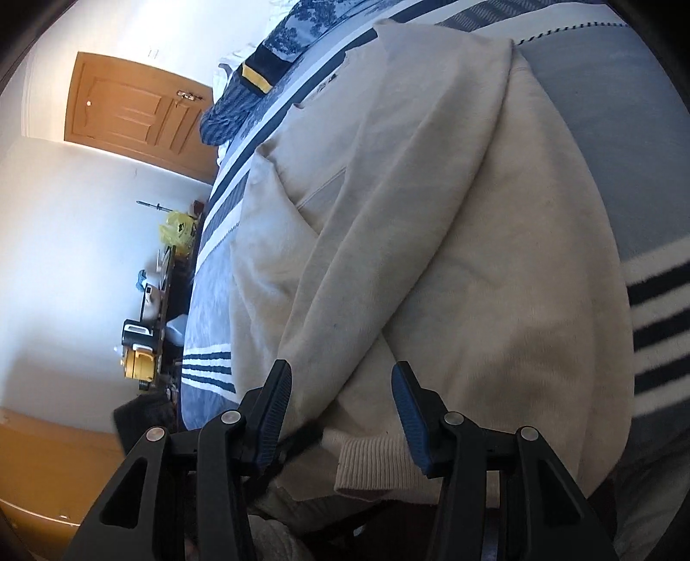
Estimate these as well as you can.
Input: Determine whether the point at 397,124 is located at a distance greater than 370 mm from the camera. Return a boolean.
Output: false
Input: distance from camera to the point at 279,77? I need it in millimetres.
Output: approx. 660 mm
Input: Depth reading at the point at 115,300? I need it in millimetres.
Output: approx. 1415 mm
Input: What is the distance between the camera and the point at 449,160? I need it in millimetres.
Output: approx. 150 mm
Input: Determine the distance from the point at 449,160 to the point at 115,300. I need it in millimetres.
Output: approx. 2137 mm
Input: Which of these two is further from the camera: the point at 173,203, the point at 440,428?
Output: the point at 173,203
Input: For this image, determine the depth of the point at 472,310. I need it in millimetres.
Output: approx. 131 mm
